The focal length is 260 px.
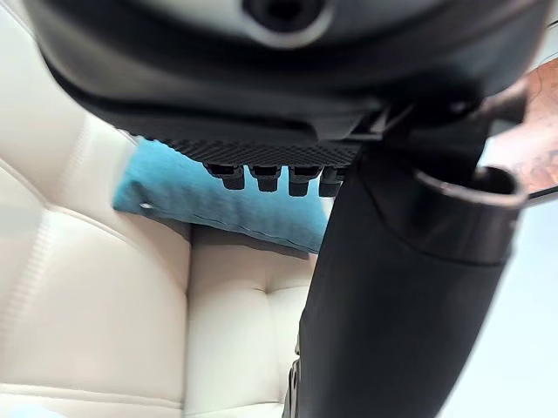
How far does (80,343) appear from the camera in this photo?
0.28m

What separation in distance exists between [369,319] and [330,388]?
2.8 cm

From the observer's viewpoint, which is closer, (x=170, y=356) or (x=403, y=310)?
(x=403, y=310)

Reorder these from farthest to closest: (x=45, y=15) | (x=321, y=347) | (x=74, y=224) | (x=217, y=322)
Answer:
(x=217, y=322) → (x=74, y=224) → (x=321, y=347) → (x=45, y=15)

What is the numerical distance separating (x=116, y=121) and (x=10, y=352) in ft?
0.99

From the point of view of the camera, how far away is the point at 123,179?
0.40m

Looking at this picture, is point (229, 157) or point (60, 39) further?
point (229, 157)

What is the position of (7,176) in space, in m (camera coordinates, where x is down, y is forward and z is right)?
(-0.049, 0.261, -0.291)

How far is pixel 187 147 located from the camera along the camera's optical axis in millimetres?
77

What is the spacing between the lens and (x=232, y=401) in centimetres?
44.8

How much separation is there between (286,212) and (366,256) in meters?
0.46

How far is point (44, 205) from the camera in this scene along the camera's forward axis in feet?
0.96

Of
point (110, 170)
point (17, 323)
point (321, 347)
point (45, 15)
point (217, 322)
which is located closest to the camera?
point (45, 15)

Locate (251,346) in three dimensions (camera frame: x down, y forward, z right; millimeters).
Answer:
(236, 500, -74)

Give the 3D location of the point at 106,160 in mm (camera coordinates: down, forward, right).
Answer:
(-93, 383, -270)

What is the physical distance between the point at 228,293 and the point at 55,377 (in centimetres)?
31.6

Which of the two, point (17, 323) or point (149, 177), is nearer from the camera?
point (17, 323)

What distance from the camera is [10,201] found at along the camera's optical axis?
0.846 ft

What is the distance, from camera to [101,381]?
292mm

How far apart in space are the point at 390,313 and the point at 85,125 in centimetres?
46.7

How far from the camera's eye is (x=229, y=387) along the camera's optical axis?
460 millimetres

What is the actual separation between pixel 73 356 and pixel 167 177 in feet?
0.84

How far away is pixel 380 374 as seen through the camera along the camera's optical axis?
6.2cm
